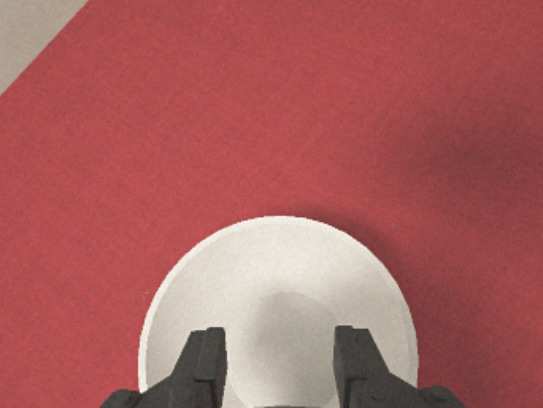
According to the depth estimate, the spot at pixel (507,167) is 18.8 cm from the camera.
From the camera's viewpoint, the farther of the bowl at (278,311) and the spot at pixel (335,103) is the spot at pixel (335,103).
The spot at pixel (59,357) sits 19.6 cm from the camera.
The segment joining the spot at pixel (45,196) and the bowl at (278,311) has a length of 15.3 cm.
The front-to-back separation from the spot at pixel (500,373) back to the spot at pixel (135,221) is 6.4 cm.
